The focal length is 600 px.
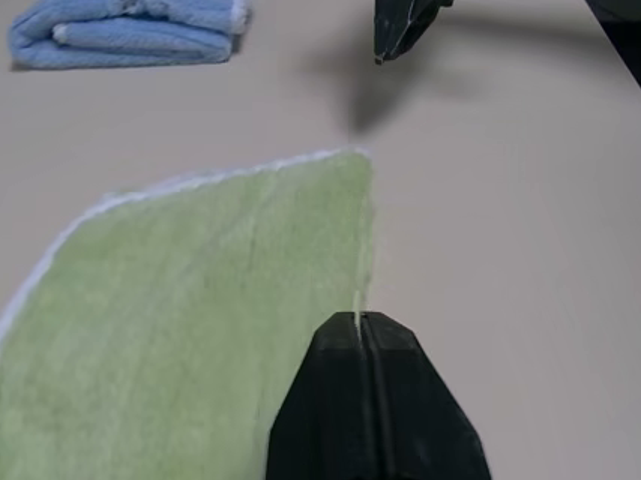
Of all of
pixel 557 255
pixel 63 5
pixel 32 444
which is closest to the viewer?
pixel 32 444

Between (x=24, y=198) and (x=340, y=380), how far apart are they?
0.280 meters

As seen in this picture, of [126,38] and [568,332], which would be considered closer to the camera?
[568,332]

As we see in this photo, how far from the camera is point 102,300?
0.770 ft

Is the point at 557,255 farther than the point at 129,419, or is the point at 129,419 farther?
the point at 557,255

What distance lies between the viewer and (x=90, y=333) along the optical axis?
0.729 ft

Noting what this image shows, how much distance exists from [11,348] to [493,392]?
180 millimetres

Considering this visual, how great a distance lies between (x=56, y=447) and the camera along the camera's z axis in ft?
0.618

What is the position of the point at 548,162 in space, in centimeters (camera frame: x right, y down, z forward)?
(12.1, -4.1, 32.1)

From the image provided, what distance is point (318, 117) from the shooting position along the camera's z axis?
1.205ft

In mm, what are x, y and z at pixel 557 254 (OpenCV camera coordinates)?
(105, 7, 266)

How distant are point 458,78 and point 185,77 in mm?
187

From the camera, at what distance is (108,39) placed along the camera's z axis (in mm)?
426

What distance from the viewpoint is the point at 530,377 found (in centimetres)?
21.6

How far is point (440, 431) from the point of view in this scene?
3.17 inches

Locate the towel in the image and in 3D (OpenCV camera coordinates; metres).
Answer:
[167, 353], at (-0.052, 0.039, 0.197)

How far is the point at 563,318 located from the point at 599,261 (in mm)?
41

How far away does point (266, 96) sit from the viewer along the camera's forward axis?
391 mm
